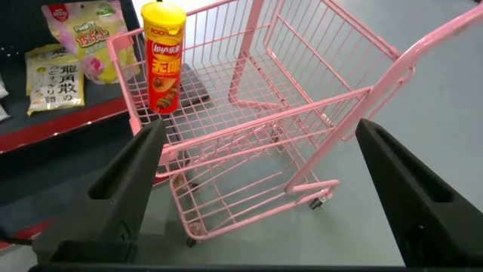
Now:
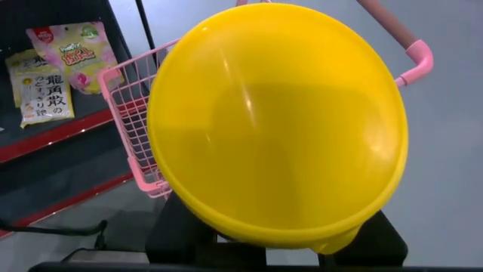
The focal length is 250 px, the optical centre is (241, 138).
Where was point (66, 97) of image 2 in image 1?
[78, 85]
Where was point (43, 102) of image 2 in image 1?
[53, 89]
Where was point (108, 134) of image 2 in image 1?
[123, 142]
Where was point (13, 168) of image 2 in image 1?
[24, 175]
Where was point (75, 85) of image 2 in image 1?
[89, 73]
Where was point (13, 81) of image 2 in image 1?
[28, 70]
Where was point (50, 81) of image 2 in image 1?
[64, 71]
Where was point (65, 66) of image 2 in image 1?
[78, 49]
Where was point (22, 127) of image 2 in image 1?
[28, 114]
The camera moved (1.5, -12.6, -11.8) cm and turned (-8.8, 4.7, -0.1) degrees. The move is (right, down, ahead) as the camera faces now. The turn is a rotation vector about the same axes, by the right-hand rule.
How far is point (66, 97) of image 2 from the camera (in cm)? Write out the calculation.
Same point in image 1: (78, 85)
Lens distortion: small
Corrected for the turn = (78, 85) rotated by (8.8, -4.7, 0.1) degrees = (38, 38)
Disparity in y = 38 − 97 = -59 px
Pixels from centre = 38 − 138 = -100 px
Depth = (focal length × move down − pixels from centre × move ahead) / disparity = (250 × (-12.6) − (-100) × (-11.8)) / (-59) = (-3150 − 1180) / (-59) = -4330 / (-59) = 73.4 cm
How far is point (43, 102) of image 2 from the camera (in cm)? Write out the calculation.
Same point in image 1: (53, 89)
Lens distortion: small
Corrected for the turn = (53, 89) rotated by (8.8, -4.7, 0.1) degrees = (9, 42)
Disparity in y = 42 − 102 = -60 px
Pixels from centre = 42 − 138 = -96 px
Depth = (focal length × move down − pixels from centre × move ahead) / disparity = (250 × (-12.6) − (-96) × (-11.8)) / (-60) = (-3150 − 1132.8) / (-60) = -4282.8 / (-60) = 71.4 cm
